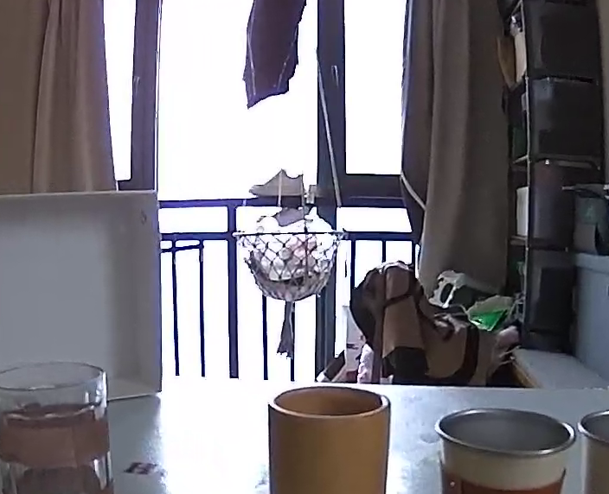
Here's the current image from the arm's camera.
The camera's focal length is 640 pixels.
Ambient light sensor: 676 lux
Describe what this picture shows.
Several cups stand on a white table in front of a bright window, where a net basket hangs between open curtains.
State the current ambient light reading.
676 lux
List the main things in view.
Cups, table, hanging basket, shoe, curtains, window, railing, shelves
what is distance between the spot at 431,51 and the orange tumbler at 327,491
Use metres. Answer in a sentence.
It's about 2.59 m.
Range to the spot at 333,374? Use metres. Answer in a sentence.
That's 2.81 m.
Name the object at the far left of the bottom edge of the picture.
It is a clear drinking glass.
